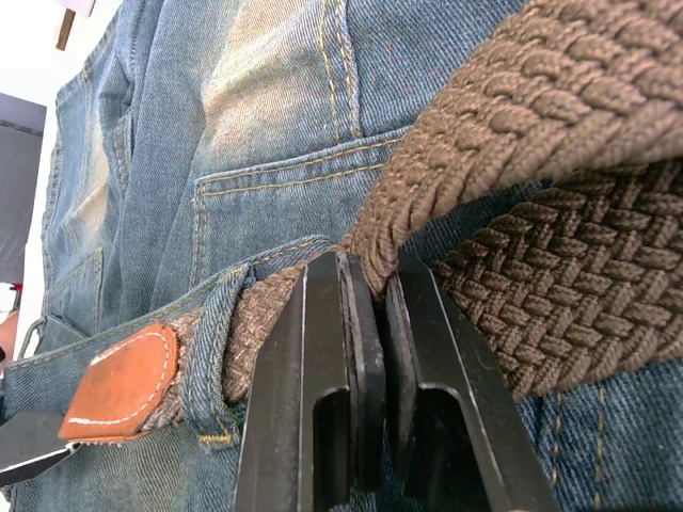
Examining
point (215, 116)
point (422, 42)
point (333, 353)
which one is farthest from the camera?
point (215, 116)

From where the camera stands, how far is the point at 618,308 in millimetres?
66

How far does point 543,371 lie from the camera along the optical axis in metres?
0.070

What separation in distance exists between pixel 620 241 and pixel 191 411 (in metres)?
0.101

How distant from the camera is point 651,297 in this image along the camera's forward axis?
0.064 meters

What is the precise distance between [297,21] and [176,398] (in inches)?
4.71

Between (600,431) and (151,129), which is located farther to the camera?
(151,129)

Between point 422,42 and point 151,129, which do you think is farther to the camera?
point 151,129

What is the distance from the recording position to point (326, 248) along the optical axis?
118 mm

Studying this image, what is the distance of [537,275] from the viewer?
0.074 metres

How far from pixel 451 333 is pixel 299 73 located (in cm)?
10.4

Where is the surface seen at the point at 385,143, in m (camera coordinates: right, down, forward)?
(0.012, -0.029, 0.110)

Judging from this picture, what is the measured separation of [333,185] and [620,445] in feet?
0.294

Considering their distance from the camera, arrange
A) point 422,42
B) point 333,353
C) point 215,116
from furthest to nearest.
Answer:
point 215,116, point 422,42, point 333,353

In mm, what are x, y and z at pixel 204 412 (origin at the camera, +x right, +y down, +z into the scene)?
(-34, 40, 103)

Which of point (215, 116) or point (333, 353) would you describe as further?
point (215, 116)

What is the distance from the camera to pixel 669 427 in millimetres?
68

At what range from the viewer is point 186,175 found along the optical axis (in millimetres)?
191

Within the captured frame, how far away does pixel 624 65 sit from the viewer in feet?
0.180

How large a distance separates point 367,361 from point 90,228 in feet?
0.977

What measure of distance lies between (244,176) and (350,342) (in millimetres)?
102

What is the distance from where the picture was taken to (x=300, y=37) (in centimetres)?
13.0

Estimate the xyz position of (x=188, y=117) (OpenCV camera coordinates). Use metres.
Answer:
(-0.073, -0.063, 0.196)
